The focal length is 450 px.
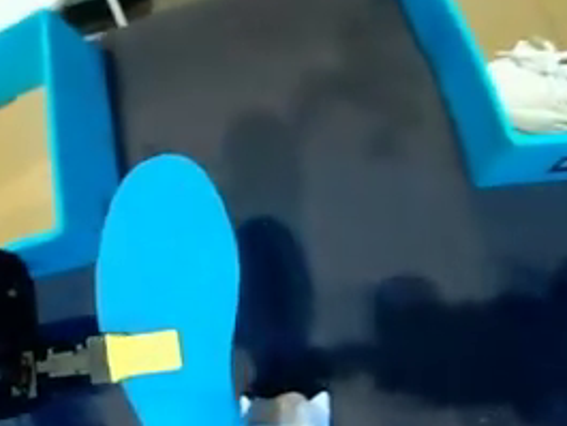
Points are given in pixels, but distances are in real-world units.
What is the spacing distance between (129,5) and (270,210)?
1456 millimetres

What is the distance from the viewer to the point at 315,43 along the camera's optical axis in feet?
1.796

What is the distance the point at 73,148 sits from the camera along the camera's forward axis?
438 mm

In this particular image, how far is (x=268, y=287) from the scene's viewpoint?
0.487m

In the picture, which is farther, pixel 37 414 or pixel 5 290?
pixel 37 414

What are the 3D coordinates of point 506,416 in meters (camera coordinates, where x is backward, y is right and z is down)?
(-0.422, 0.260, 0.195)

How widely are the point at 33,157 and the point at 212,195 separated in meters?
0.429

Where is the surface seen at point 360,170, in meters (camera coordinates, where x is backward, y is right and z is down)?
(-0.504, 0.087, -0.050)

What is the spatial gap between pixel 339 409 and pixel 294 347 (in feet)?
0.273

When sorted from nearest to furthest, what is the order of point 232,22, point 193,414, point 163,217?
point 193,414 → point 163,217 → point 232,22

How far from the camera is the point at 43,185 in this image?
555mm

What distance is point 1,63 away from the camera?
0.507 metres

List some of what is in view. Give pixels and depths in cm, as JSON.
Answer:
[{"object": "insole", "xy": [187, 330], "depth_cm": 24.4}]

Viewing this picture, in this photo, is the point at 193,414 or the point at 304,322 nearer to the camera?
the point at 193,414

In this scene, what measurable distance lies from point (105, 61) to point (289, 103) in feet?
0.881

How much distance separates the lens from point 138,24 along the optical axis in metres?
0.595

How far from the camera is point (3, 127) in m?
0.590

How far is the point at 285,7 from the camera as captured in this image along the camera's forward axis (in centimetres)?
56.6
